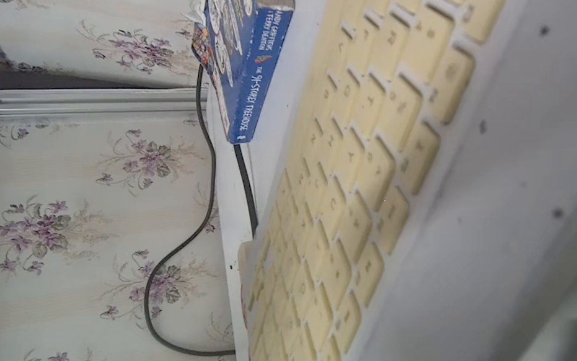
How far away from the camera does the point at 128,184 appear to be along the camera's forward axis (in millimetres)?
830

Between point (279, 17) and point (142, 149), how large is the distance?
2.086ft

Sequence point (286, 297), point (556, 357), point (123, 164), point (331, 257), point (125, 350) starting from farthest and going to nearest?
point (123, 164)
point (125, 350)
point (286, 297)
point (331, 257)
point (556, 357)

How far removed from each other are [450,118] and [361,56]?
0.05 m

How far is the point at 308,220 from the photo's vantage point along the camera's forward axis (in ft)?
0.50

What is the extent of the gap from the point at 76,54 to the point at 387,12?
0.82 metres

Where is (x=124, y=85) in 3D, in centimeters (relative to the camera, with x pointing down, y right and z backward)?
(-18.1, -31.6, -90.7)

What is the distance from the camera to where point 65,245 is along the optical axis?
2.545ft

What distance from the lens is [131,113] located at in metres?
0.87

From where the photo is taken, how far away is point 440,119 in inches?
3.34

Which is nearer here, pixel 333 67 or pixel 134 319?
pixel 333 67

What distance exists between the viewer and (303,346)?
0.479 ft

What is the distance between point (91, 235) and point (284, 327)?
70.3 cm

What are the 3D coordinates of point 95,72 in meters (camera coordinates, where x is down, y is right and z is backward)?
(-0.194, -0.353, -0.866)

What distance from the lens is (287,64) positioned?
301 millimetres

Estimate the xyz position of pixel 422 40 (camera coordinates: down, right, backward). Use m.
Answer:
(-0.031, 0.032, -0.093)

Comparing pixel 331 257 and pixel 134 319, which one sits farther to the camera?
pixel 134 319

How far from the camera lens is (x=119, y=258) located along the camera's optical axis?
787mm

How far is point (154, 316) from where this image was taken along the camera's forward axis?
770 mm

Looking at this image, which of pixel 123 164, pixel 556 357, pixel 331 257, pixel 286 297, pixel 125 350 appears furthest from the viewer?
pixel 123 164

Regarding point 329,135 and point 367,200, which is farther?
point 329,135

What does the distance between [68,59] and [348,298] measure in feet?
2.78

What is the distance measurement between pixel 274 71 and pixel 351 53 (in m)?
0.21
